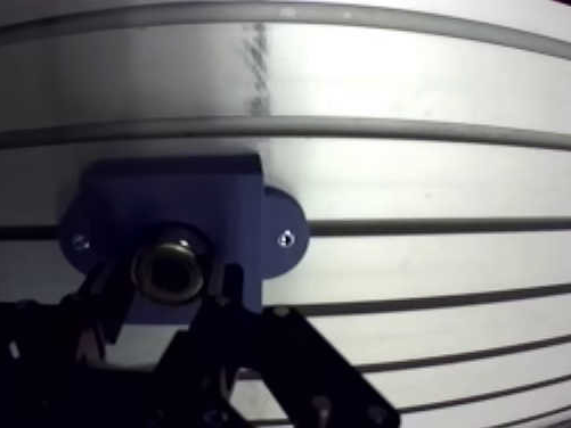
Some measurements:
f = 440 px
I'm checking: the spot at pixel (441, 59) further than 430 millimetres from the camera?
No
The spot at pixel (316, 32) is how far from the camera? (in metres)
Approximately 0.170 metres
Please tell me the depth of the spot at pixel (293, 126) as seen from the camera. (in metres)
Approximately 0.191 metres
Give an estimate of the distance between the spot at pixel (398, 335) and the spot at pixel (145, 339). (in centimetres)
Approximately 14.7 centimetres
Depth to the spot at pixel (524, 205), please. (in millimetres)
Approximately 218 millimetres
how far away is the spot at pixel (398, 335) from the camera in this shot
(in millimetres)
Approximately 248 millimetres
